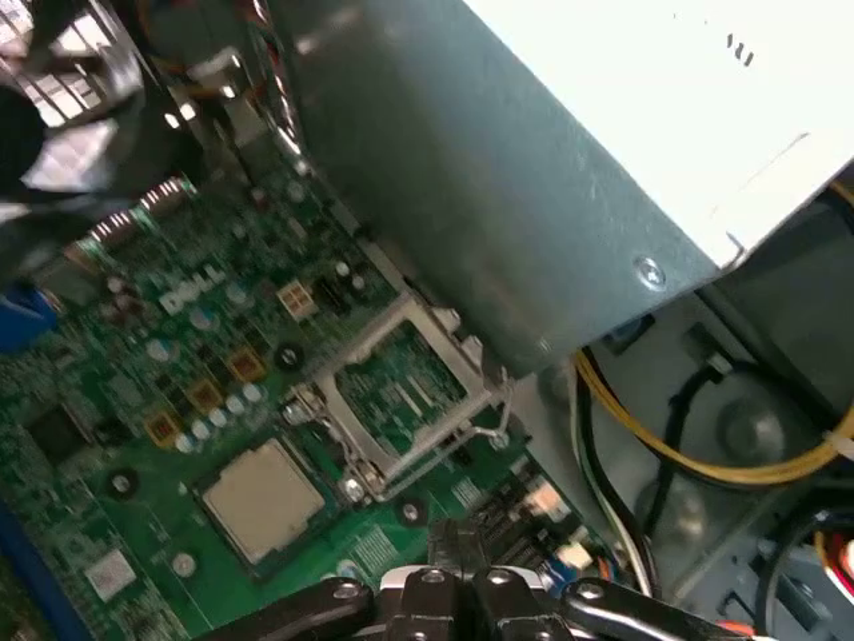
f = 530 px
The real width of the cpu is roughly 3.2 cm.
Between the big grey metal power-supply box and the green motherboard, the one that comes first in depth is the big grey metal power-supply box.
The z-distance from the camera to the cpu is 18.7 cm.
